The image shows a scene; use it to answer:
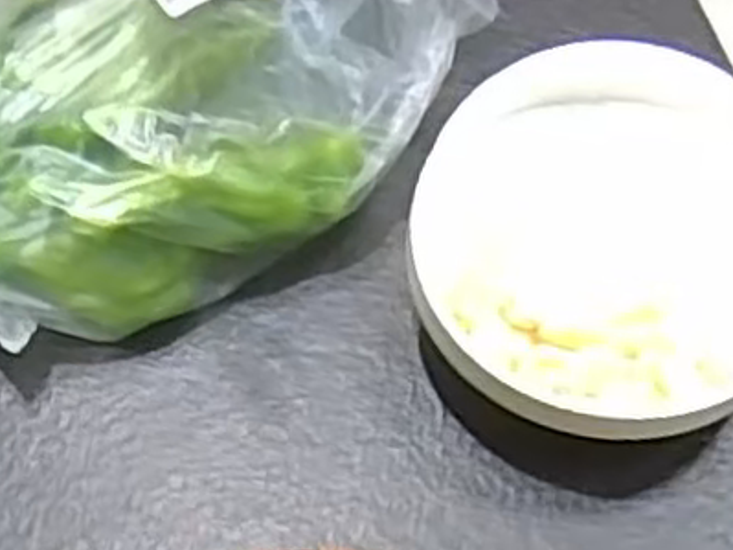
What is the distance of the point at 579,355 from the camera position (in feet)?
1.99

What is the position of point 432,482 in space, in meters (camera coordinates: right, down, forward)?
(0.034, 0.108, 0.637)

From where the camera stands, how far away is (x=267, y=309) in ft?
2.25

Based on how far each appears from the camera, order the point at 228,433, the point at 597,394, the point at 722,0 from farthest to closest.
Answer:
the point at 722,0
the point at 228,433
the point at 597,394

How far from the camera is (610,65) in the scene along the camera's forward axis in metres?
0.69

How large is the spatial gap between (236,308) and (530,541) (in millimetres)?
204

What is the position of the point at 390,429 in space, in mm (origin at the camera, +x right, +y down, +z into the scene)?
(12, 82, 651)

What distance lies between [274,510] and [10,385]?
164mm

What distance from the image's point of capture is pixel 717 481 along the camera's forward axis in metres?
0.65

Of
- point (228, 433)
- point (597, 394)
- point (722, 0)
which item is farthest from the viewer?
point (722, 0)

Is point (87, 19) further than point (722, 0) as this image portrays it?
No

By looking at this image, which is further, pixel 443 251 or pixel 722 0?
pixel 722 0

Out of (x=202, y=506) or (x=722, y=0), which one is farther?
(x=722, y=0)

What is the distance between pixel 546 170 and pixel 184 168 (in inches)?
7.41

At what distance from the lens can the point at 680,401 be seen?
0.59 meters

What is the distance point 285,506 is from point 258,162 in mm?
180

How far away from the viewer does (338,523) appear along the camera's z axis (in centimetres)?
62.4

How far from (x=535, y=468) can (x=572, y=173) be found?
154 mm

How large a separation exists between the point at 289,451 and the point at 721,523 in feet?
0.72

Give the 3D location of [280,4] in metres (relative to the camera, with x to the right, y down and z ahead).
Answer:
(-0.050, -0.153, 0.701)

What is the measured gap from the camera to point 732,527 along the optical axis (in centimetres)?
63.2

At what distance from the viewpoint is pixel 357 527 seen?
62.3cm

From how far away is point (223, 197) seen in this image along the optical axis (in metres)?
0.64
